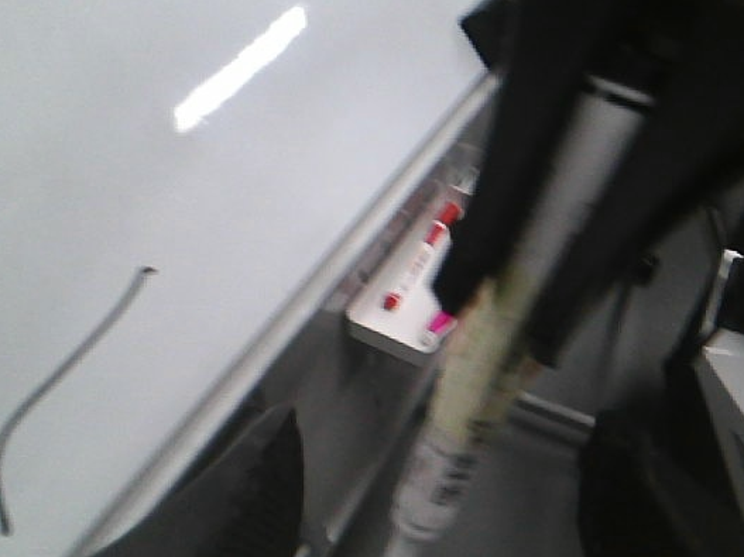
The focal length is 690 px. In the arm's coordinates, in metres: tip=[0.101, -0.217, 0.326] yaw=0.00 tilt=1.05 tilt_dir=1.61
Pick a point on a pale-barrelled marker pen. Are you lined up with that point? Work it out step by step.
Pale-barrelled marker pen: at (453, 444)
Going straight down, the gripper lands at: (451, 539)
Offset right in the picture ~ 0.001 m
Offset up in the picture ~ 0.013 m
Picture right, in the arm's axes = (cos(yaw), sin(yaw)) = (cos(0.00), sin(0.00)) = (1.000, 0.000)
Picture up, in the arm's axes = (-sin(yaw), cos(yaw)) = (0.000, 1.000)
Move = offset right * picture right + offset up * picture up = 0.001 * (1.000, 0.000) + 0.013 * (0.000, 1.000) = (0.001, 0.013) m
Target = tip + move = (0.101, -0.217) + (0.001, 0.013) = (0.102, -0.204) m
Length of the move = sqrt(0.001**2 + 0.013**2) = 0.013 m
Lined up (within 0.02 m)? 0.013 < 0.02, so yes
